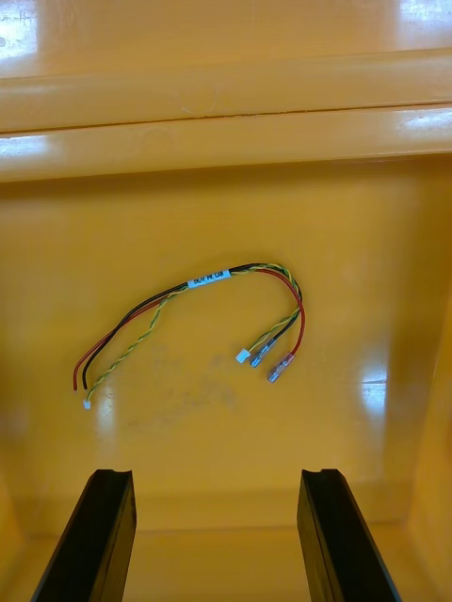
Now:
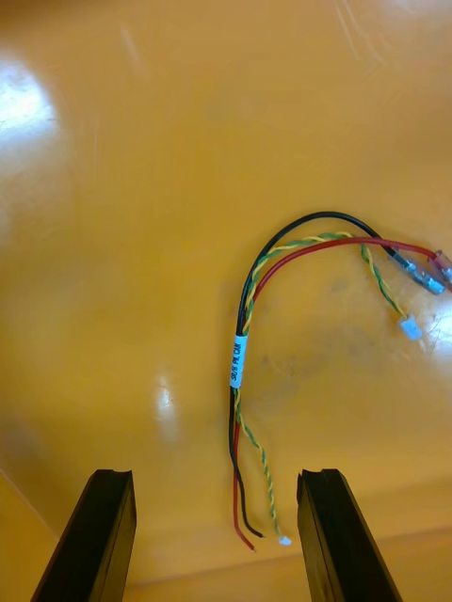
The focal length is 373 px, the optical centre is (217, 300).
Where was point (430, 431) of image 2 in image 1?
[266, 456]
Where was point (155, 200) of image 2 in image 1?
[125, 294]
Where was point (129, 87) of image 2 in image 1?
[123, 240]
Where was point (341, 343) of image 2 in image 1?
[216, 392]
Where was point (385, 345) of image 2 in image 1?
[242, 398]
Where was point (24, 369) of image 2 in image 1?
[22, 368]
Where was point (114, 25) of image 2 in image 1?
[122, 213]
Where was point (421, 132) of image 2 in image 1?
[269, 292]
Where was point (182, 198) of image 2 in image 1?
[139, 297]
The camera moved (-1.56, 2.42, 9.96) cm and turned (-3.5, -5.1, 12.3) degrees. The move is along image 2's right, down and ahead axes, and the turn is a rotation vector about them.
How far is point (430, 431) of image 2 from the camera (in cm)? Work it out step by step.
Match in image 1: (266, 456)
Lens distortion: small
Corrected for the turn = (266, 456) rotated by (3.5, 5.1, -12.3) degrees = (328, 415)
Parallax in x = 328 − 430 = -102 px
Pixels from centre = 328 − 217 = 111 px
Depth = (focal length × move right − pixels from centre × move ahead) ÷ parallax = (373 × (-1.56) − 111 × 9.96) ÷ (-102) = (-581.88 − 1105.56) ÷ (-102) = -1687.44 ÷ (-102) = 16.5 cm
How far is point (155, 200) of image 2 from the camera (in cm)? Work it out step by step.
Match in image 1: (125, 294)
Lens distortion: small
Corrected for the turn = (125, 294) rotated by (3.5, 5.1, -12.3) degrees = (158, 288)
Parallax in y = 288 − 200 = 88 px
Pixels from centre = 288 − 300 = -12 px
Depth = (focal length × move down − pixels from centre × move ahead) ÷ parallax = (373 × 2.42 − (-12) × 9.96) ÷ 88 = (902.66 − (-119.52)) ÷ 88 = 1022.18 ÷ 88 = 11.6 cm
